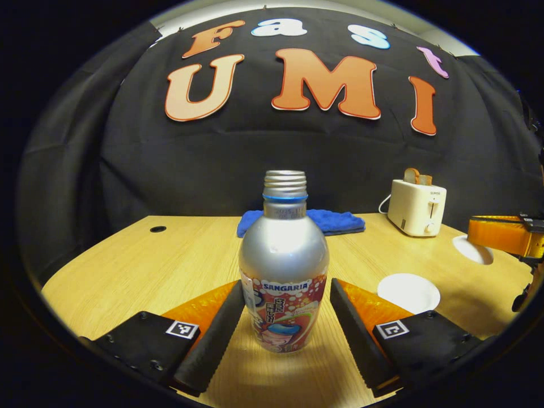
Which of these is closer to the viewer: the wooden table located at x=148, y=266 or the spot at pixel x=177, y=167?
That's the wooden table located at x=148, y=266.
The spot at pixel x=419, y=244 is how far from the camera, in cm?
Close to 34.3 cm.
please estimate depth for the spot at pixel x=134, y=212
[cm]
That's 61.6 cm.
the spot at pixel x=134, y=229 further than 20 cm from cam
yes
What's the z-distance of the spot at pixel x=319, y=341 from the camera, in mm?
Roughly 143 mm from the viewpoint.
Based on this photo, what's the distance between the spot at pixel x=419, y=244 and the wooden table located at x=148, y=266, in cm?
63.8 cm
